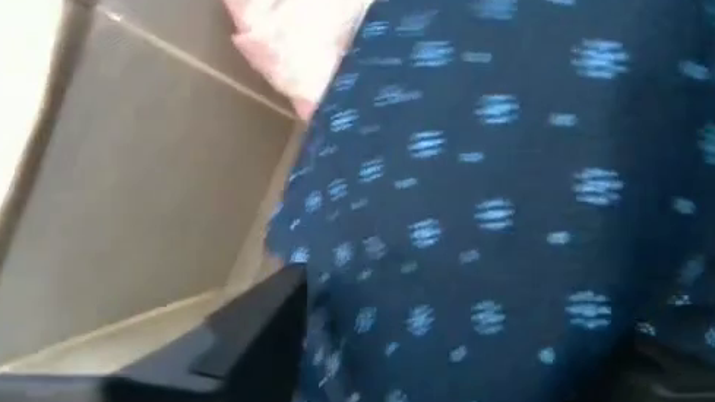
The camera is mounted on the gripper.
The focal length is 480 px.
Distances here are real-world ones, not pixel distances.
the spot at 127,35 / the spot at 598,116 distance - 15.4 cm.
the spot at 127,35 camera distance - 16.2 cm.
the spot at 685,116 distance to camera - 7.0 cm.
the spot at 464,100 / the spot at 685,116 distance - 3.3 cm.
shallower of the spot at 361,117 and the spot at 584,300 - The spot at 584,300.
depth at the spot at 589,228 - 6.7 cm.
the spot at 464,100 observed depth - 8.1 cm.
